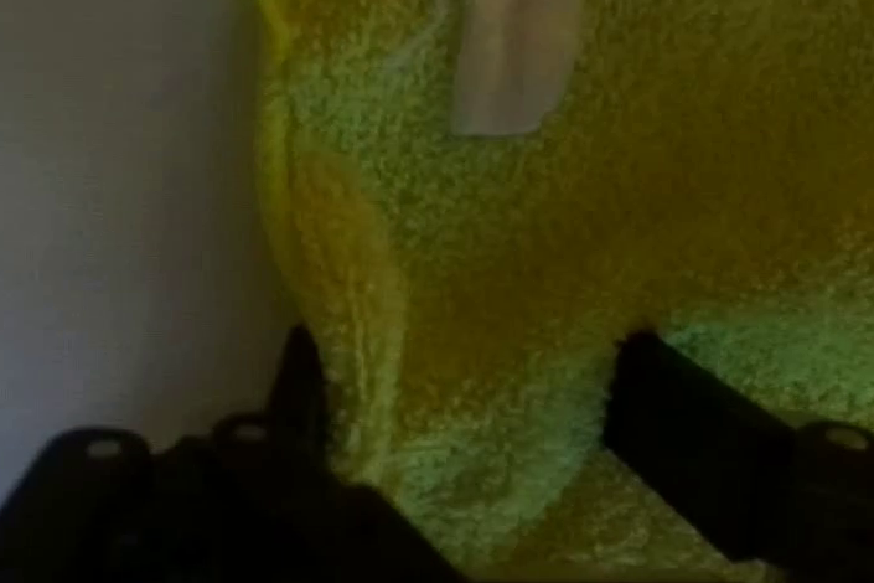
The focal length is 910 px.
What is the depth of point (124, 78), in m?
0.16
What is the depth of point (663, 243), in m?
0.17
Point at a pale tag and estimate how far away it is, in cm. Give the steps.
Pixel: (518, 17)
Edge pixels: (463, 16), (582, 19)
Apparent span = √((582 - 463)² + (19 - 16)²) = 119 px
True span ≈ 2.1 cm
Depth = focal length × true span / apparent span = 910 × 2.1 / 119 = 16.1 cm
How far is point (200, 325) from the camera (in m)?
0.17
